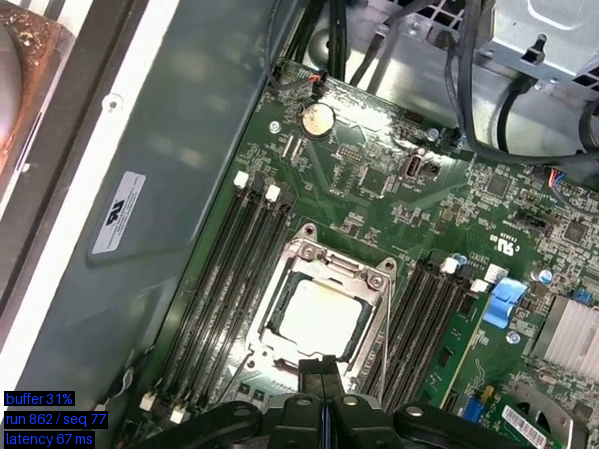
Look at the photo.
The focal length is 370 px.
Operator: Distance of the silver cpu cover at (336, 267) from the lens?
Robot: About 23.3cm
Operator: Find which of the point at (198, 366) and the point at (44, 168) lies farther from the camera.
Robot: The point at (198, 366)
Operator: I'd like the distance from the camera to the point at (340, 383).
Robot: About 13.1cm
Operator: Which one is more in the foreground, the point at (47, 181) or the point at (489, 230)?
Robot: The point at (47, 181)
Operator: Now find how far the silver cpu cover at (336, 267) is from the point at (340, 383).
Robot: About 10.7cm
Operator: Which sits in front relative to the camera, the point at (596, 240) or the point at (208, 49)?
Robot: The point at (208, 49)
